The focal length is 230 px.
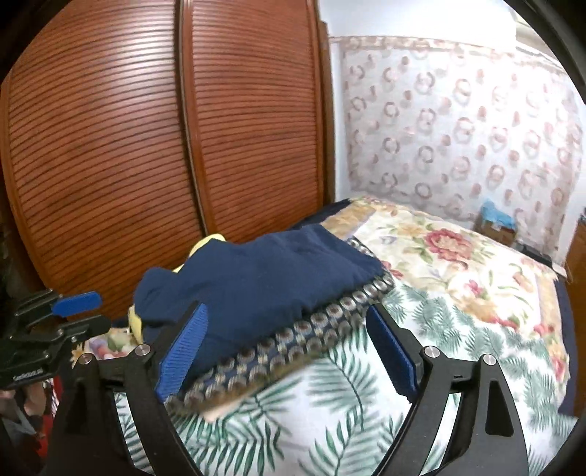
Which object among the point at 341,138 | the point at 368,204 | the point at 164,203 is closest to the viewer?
the point at 164,203

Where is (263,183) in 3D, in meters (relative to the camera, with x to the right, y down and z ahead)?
(-0.093, -0.244, 0.908)

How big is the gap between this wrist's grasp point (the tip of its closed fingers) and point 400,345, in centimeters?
6.9

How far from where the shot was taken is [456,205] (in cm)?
141.2

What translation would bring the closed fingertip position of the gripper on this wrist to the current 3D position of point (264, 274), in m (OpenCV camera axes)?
(-0.023, -0.004, 0.098)

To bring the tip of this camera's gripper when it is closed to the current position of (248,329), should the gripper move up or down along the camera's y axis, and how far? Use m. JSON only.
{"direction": "down", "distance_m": 0.037}

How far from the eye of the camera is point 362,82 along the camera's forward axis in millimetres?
1497

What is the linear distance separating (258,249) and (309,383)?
0.169 meters

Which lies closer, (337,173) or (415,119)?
(415,119)

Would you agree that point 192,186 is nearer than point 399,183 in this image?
Yes

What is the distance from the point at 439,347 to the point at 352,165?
6.082ft

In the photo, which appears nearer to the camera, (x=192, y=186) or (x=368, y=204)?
(x=192, y=186)

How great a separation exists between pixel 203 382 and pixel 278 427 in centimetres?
9.1

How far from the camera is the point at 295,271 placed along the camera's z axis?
0.230 m

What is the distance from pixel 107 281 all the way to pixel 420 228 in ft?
4.408

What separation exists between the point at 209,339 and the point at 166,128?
67.3cm

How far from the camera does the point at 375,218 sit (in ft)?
3.519

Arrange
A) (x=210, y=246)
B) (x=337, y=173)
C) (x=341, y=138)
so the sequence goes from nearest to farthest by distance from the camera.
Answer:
(x=210, y=246)
(x=341, y=138)
(x=337, y=173)

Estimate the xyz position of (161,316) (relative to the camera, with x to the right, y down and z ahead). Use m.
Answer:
(-0.118, 0.070, 0.182)

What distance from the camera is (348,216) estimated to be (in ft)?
3.505

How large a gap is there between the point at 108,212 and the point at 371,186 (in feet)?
6.458

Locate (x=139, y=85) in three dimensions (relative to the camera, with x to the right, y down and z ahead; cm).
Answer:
(-43.8, -47.1, 44.4)

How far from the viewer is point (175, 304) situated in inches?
7.70

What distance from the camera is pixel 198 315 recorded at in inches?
4.15

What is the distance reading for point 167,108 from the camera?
0.543 meters

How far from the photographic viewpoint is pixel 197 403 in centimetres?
14.6

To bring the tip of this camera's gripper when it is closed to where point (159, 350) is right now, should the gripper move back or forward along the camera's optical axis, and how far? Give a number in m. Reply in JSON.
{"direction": "back", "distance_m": 0.057}
